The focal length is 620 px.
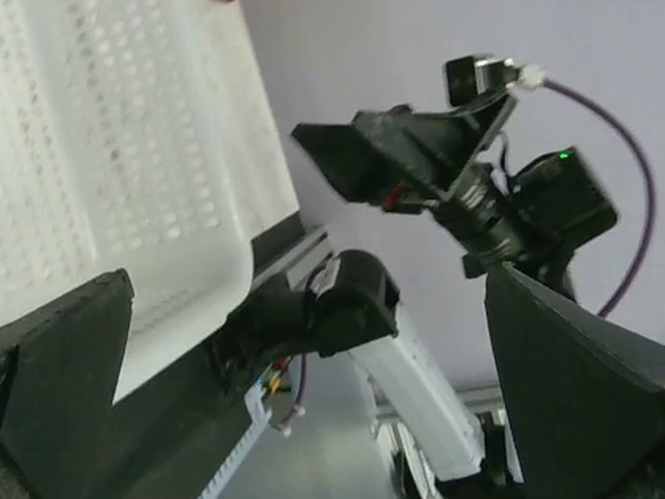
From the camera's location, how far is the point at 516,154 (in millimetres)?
823

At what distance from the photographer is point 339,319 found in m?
0.555

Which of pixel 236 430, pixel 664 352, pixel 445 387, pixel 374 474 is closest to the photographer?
pixel 664 352

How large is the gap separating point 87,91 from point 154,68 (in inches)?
1.99

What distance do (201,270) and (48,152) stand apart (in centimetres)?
13.1

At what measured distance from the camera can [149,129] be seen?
41.7cm

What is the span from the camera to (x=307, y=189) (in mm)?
908

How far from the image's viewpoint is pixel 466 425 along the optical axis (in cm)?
65.1

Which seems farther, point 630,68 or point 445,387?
point 630,68

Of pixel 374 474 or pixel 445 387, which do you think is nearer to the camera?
pixel 445 387

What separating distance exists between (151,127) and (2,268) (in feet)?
0.433

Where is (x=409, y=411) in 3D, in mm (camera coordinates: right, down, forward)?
(75, 158, 628)

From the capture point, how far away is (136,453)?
429mm

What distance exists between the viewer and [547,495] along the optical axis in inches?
4.51

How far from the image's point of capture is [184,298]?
15.09 inches

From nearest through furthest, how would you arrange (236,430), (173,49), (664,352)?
(664,352), (173,49), (236,430)

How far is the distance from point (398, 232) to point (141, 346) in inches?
24.67

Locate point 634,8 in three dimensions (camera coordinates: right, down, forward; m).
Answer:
(0.368, -0.294, 0.743)

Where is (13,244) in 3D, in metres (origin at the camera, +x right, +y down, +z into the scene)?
(-0.192, -0.003, 0.365)

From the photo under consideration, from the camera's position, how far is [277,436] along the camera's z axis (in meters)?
0.634

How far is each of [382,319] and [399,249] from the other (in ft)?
1.172

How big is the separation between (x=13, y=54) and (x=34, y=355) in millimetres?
365

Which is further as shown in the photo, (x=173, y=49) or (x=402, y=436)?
(x=402, y=436)
